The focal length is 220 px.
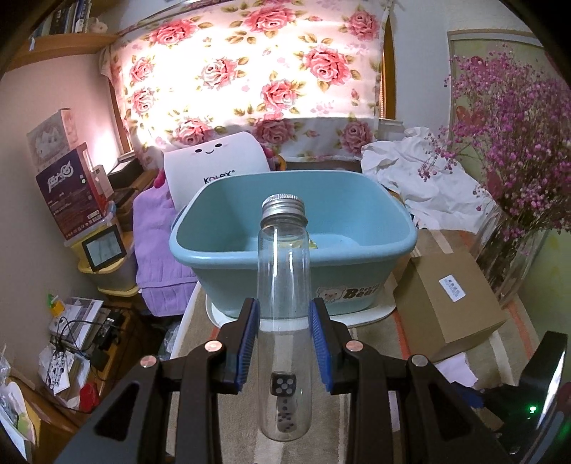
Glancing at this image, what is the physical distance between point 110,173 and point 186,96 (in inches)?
22.65

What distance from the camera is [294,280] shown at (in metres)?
0.117

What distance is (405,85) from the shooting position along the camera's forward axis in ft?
2.422

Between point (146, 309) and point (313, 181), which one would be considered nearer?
point (313, 181)

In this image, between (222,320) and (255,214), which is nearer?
(222,320)

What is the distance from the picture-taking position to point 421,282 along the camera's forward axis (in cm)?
25.1

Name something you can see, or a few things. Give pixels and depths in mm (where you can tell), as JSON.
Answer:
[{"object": "clear glass bottle", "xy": [284, 321]}, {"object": "threaded silver metal cap", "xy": [284, 211], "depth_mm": 128}, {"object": "blue plastic basin", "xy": [357, 228], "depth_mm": 445}]

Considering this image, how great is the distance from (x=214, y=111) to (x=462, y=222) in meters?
1.153

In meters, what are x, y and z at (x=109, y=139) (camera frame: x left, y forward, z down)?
(0.990, 0.858, -0.622)

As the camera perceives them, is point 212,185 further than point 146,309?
No

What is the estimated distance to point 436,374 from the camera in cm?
5.3

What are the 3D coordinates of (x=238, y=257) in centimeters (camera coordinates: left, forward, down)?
(4.5, 22.6, 1.1)

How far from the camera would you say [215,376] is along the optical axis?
0.220 feet

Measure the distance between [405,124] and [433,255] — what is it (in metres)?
0.971

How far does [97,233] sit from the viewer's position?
0.631m

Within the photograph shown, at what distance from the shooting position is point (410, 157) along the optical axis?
2.426 ft

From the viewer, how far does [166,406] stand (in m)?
0.055

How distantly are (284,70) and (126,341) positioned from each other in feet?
4.114
